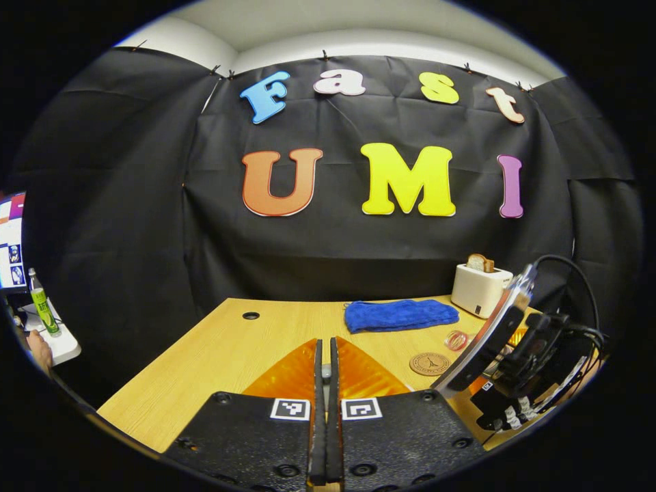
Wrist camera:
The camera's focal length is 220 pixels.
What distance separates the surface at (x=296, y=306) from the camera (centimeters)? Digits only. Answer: 69.2
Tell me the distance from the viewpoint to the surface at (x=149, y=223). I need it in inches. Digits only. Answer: 22.2
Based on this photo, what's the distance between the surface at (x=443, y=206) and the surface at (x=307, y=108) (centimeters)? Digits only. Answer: 68.6
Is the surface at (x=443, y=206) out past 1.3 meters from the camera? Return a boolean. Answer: false
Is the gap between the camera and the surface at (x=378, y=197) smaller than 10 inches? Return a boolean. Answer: false
